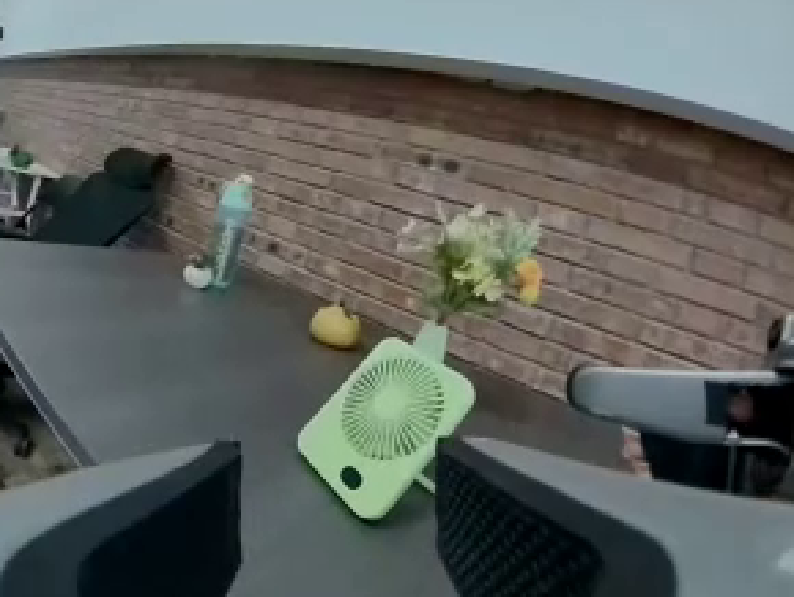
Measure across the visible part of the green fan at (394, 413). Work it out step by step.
Real span ≈ 16.2 cm
Edge pixels: (330, 487), (437, 365)
Span in the image = √((437 - 330)² + (487 - 365)²) = 162 px
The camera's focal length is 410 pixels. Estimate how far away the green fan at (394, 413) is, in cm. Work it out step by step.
Distance from the camera = focal length × real span / span in the image = 410 × 16.2 / 162 = 41.0 cm
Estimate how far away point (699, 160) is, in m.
0.752
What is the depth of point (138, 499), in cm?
7.2
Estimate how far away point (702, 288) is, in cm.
73.1
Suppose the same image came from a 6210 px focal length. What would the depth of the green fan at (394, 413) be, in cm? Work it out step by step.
Distance from the camera = focal length × real span / span in the image = 6210 × 16.2 / 162 = 621.0 cm
